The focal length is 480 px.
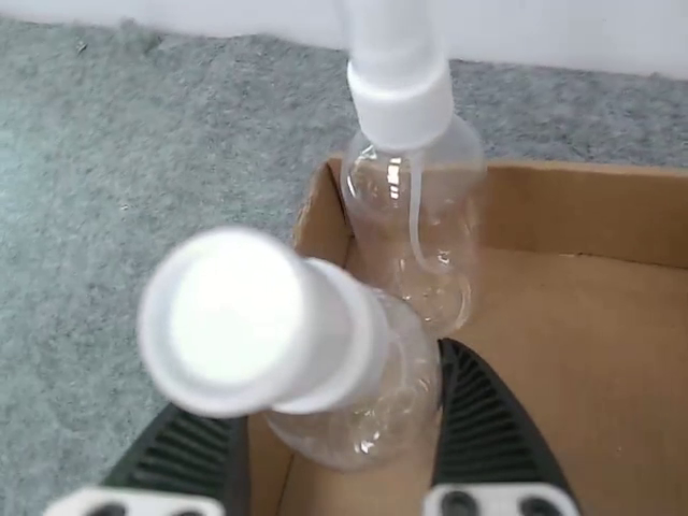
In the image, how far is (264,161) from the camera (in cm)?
33.7

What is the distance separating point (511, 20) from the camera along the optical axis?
1.032 ft

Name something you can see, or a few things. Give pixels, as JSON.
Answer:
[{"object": "capped spray bottle", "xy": [313, 366]}, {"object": "standing bottle", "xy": [414, 226]}]

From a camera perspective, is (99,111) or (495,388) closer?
(495,388)

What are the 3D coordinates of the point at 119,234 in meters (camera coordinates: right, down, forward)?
(-0.159, -0.016, 0.330)

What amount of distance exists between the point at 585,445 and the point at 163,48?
430 millimetres

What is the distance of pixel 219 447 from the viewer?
9.1 cm

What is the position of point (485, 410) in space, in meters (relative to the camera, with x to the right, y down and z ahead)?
(0.027, 0.031, 0.100)

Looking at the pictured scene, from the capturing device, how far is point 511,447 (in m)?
0.089

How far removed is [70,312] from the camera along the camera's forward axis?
30.6 cm

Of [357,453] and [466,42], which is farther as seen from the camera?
[466,42]

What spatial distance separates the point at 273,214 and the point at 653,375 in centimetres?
22.8

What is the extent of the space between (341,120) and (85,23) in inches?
11.25

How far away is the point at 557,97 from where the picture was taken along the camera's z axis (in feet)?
1.054

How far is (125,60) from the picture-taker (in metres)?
0.420

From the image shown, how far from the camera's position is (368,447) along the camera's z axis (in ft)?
0.350

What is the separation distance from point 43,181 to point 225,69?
164 mm

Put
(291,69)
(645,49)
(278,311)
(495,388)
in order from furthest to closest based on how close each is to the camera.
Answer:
(291,69), (645,49), (495,388), (278,311)
